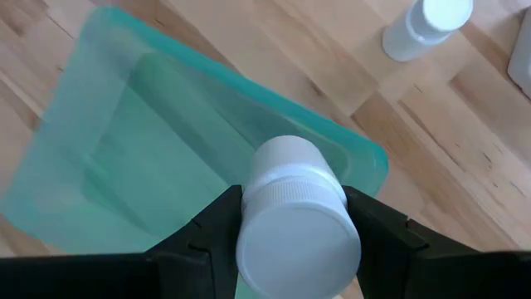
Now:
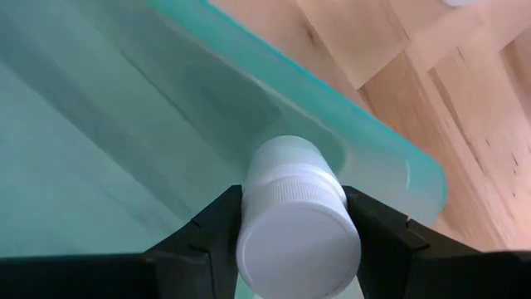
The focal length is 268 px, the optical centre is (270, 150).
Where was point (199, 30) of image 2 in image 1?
[253, 94]
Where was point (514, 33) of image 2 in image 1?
[456, 71]
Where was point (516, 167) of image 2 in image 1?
[490, 163]
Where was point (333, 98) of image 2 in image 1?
[334, 123]
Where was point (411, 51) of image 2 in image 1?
[382, 91]
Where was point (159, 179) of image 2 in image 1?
[233, 178]
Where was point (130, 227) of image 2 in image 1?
hidden
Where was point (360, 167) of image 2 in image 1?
[359, 167]
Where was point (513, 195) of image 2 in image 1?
[496, 186]
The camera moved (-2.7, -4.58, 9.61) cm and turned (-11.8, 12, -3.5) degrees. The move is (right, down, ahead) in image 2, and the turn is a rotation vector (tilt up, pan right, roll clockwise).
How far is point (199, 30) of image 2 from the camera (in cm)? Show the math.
In image 1: (253, 94)
Lens distortion: small
With the camera's turn undone = (253, 94) rotated by (11.8, -12, 3.5) degrees = (197, 27)
Parallax in y = 27 - 30 = -3 px, too small to triangulate
Estimated depth: about 13.5 cm
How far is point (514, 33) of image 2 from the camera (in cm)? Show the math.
In image 1: (456, 71)
Lens distortion: small
With the camera's turn undone = (456, 71) rotated by (11.8, -12, 3.5) degrees = (398, 30)
Parallax in x = 398 - 514 = -116 px
Pixels from centre = 398 - 270 = 128 px
Depth = (focal length * move right - pixels from centre * move ahead) / parallax = (268 * (-2.7) - 128 * 9.61) / (-116) = (-723.6 - 1230.08) / (-116) = -1953.68 / (-116) = 16.8 cm
